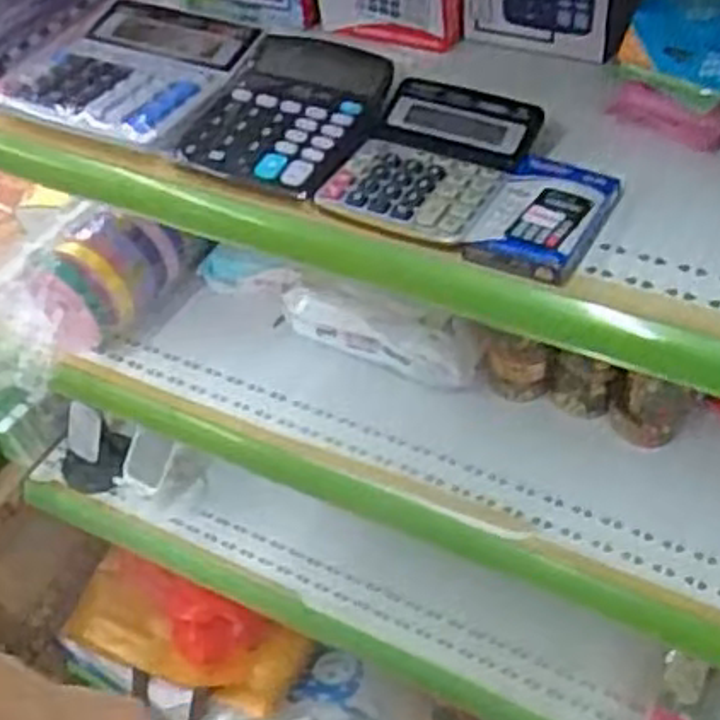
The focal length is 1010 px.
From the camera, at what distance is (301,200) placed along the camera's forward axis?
26.65 inches

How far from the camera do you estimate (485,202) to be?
646 millimetres

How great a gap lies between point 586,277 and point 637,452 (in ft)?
0.89

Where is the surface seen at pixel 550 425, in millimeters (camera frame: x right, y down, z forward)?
(163, 56, 870)

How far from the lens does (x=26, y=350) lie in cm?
97.6

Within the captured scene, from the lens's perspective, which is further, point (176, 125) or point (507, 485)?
point (507, 485)

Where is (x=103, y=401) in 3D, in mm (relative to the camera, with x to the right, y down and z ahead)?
(-249, 40, 983)

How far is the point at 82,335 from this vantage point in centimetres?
96.4

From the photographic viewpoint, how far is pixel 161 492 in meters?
1.17

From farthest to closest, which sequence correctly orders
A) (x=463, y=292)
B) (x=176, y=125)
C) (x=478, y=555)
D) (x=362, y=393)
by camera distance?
(x=362, y=393) > (x=478, y=555) > (x=176, y=125) > (x=463, y=292)

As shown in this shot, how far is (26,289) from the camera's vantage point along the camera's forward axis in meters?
0.96

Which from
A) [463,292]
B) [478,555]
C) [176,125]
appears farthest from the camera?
[478,555]

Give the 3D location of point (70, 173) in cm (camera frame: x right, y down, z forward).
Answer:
(-21.9, -14.1, 76.2)

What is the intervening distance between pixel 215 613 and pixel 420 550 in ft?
1.12

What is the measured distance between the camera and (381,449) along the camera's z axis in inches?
35.36

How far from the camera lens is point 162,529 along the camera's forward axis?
116.9 cm

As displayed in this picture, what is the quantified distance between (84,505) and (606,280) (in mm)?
801

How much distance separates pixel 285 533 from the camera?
44.42 inches

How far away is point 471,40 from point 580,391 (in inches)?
12.17

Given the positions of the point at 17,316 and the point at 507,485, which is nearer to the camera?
the point at 507,485

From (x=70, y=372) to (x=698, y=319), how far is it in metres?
0.62

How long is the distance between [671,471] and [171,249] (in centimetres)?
51.7

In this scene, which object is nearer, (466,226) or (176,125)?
(466,226)
